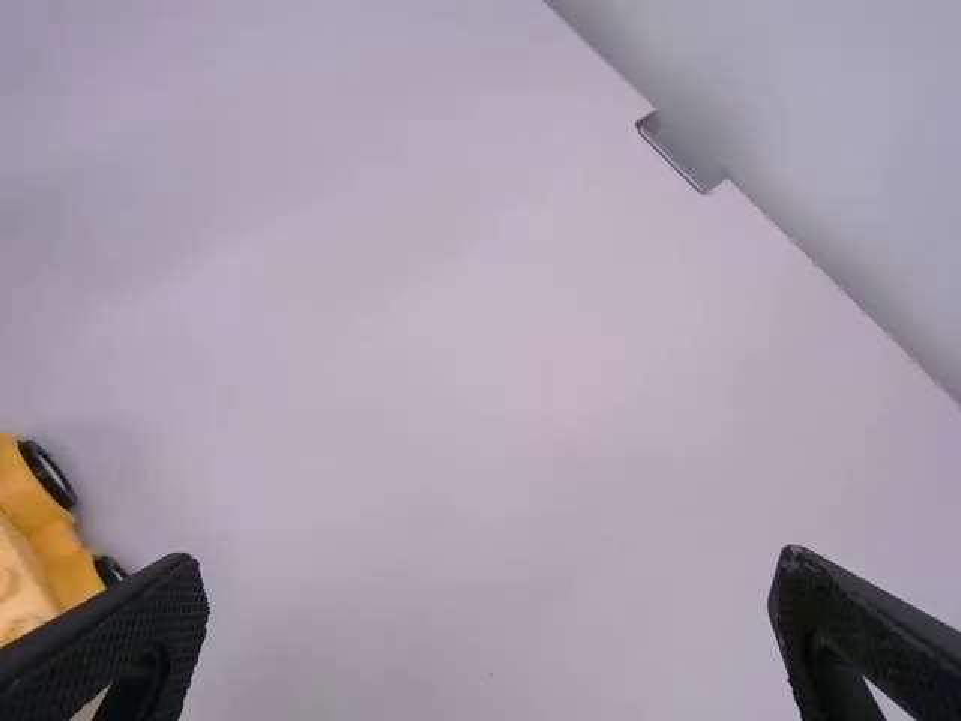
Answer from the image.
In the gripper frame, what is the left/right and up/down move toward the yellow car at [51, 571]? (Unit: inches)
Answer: 5.2 in to the left / 2.4 in down
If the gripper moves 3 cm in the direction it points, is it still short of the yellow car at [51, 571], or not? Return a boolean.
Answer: True
